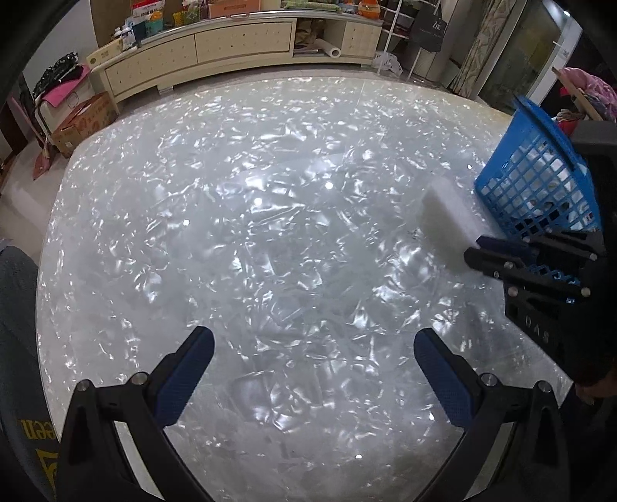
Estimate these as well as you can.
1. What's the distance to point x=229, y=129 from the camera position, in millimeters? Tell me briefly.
The camera sees point x=229, y=129 at a depth of 217 mm.
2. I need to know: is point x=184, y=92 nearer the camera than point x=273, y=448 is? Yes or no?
no
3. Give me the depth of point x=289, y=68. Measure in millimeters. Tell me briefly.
In this image, the depth of point x=289, y=68 is roughly 1109 mm.
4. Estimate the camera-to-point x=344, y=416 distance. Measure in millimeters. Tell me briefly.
The range from the camera to point x=344, y=416 is 128 mm.
